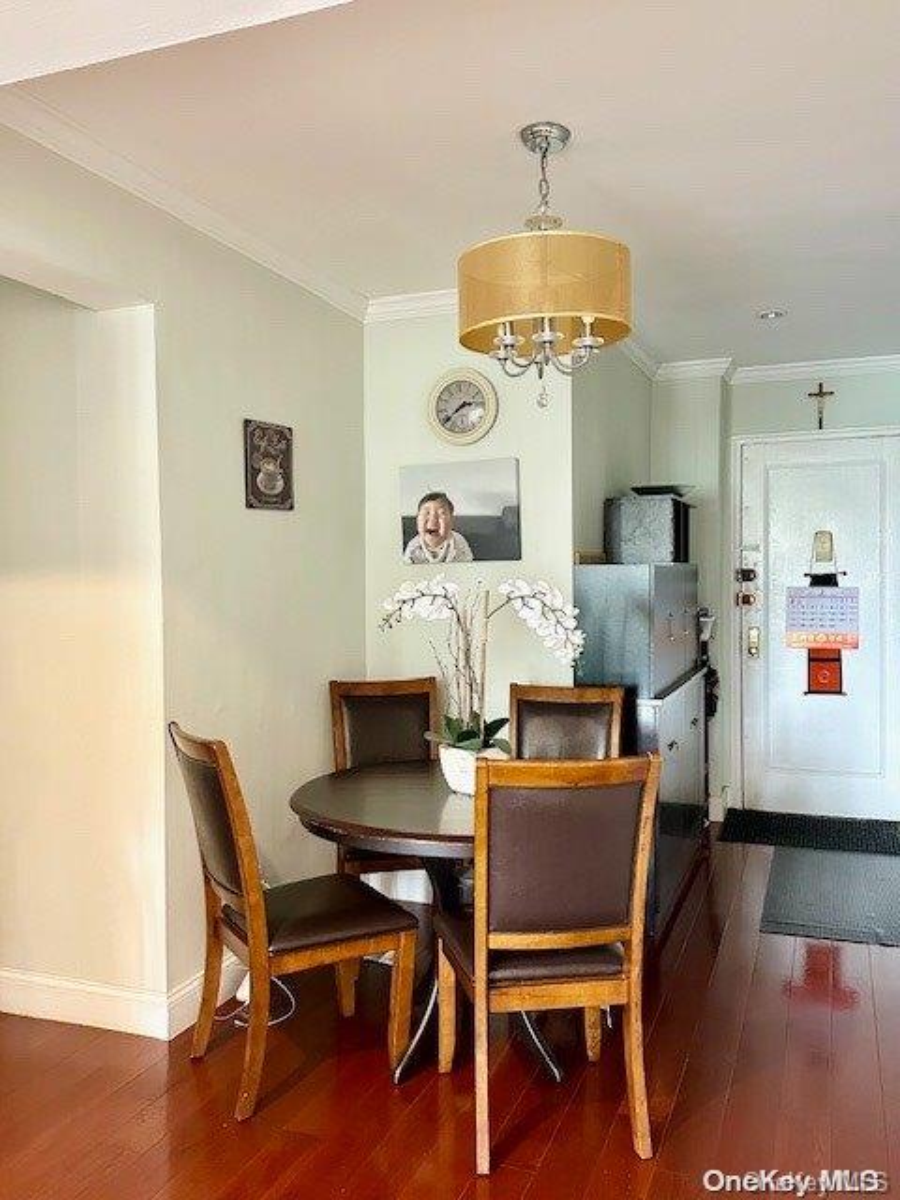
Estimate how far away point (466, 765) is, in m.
2.885
